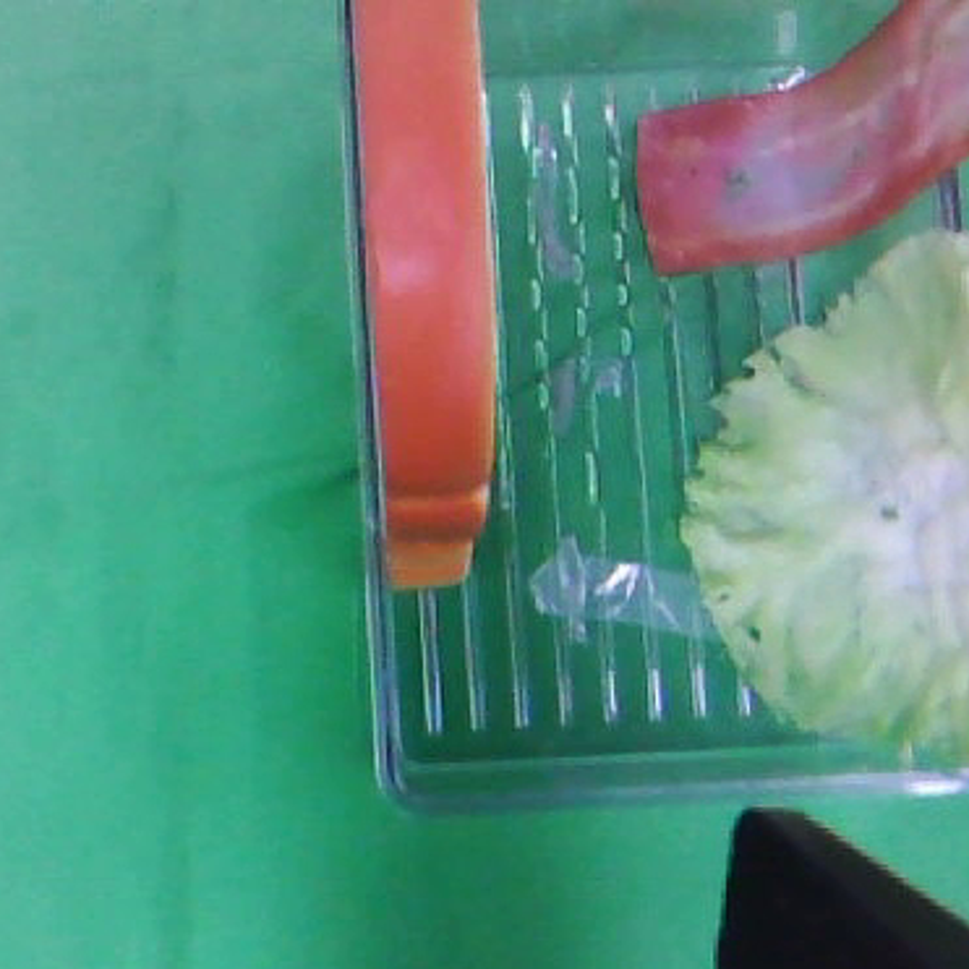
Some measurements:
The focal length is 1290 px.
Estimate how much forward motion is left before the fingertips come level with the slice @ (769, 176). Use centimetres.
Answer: 24.2 cm.
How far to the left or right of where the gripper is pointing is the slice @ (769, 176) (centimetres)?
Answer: Right 11.9 cm.
